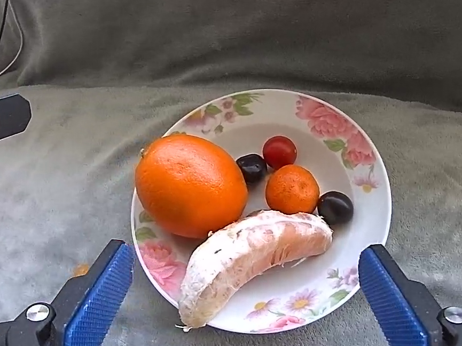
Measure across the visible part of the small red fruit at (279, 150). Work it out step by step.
Actual size ≈ 2.5 cm
Opposite edges: (263, 156), (295, 145)
Size in the image = √((295 − 263)² + (156 − 145)²) = 34 px
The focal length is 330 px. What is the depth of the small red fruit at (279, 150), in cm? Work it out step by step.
Distance from the camera = focal length × actual size ÷ size in the image = 330 × 2.5 ÷ 34 = 24.3 cm
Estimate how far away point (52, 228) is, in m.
0.261
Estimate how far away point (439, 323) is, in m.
0.064
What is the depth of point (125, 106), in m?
0.314
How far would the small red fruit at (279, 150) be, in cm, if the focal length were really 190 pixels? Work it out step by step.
Distance from the camera = focal length × actual size ÷ size in the image = 190 × 2.5 ÷ 34 = 14.0 cm
